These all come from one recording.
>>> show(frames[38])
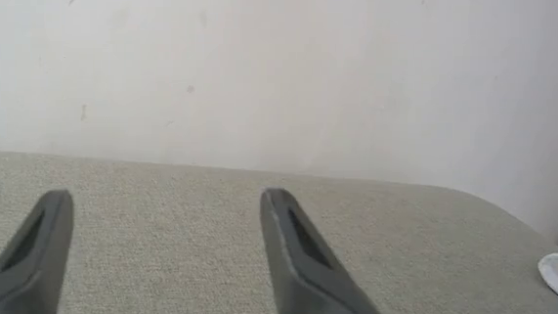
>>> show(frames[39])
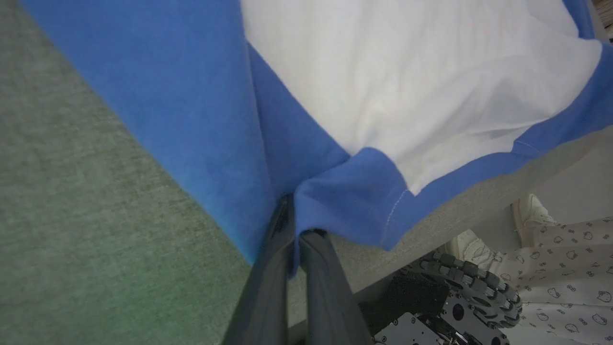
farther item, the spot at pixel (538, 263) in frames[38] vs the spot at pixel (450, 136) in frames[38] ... The spot at pixel (450, 136) in frames[38].
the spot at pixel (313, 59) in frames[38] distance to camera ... 66.9 centimeters.
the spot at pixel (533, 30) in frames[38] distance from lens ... 80.5 centimeters.
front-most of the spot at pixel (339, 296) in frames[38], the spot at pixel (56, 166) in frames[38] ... The spot at pixel (339, 296) in frames[38].
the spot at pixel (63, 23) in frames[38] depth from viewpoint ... 51.3 centimeters.
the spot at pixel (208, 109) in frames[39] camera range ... 8.5 centimeters.
